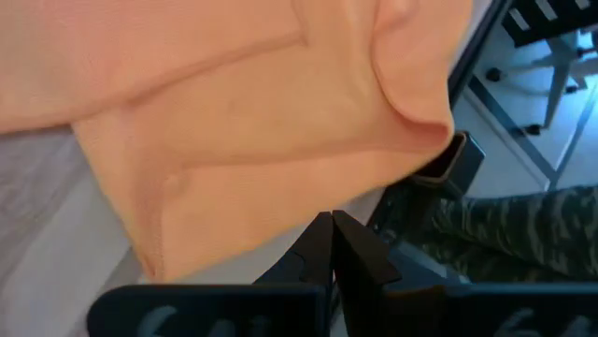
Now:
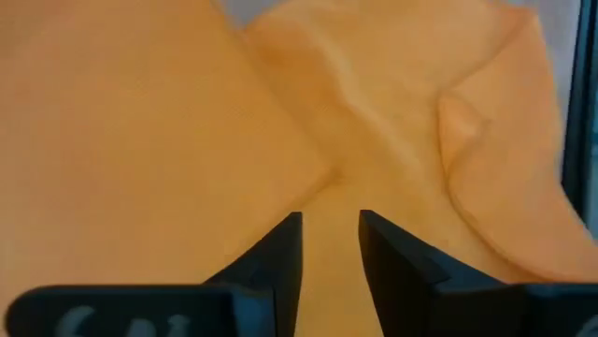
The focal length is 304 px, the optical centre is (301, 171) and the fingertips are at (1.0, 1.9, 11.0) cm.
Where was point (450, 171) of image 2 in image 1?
[378, 33]
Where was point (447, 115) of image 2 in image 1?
out of view
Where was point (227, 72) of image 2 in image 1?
out of view
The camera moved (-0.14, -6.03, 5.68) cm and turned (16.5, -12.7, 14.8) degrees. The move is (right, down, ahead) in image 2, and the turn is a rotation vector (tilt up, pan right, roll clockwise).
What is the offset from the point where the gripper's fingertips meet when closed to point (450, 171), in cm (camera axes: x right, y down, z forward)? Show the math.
Match in image 1: (378, 33)
Lens distortion: small
Corrected for the turn = (378, 33) rotated by (-16.5, 12.7, -14.8) degrees = (416, 100)
Disparity in y = 100 - 171 = -71 px
Pixels from centre = 100 - 171 = -71 px
Depth = (focal length × move down - pixels from centre × move ahead) / disparity = (304 × (-6.03) - (-71) × 5.68) / (-71) = (-1833.12 - (-403.28)) / (-71) = -1429.84 / (-71) = 20.1 cm
Right of the camera = (x - centre x) × depth / focal length = (450 - 301) × 20.1 / 304 = 9.9 cm
Down from the camera = (y - centre y) × depth / focal length = (171 - 171) × 20.1 / 304 = 0.0 cm
From the fingertips = (right, down, depth) - fingertips = (9.9, 0.0, 20.1) - (1.0, 1.9, 11.0) = (8.9, -1.9, 9.1) cm
Would closing now pinch that exact spot? no
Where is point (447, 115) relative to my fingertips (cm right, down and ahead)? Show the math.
Match in image 1: out of view, so can't triangulate
Depth by eye ≈ 21.1 cm
Right of the camera = (x - centre x) × depth / focal length = (447 - 301) × 21.1 / 304 = 10.1 cm
Down from the camera = (y - centre y) × depth / focal length = (115 - 171) × 21.1 / 304 = -3.9 cm
From the fingertips = (right, down, depth) - fingertips = (10.1, -3.9, 21.1) - (1.0, 1.9, 11.0) = (9.1, -5.8, 10.1) cm
Would closing now pinch that exact spot? no
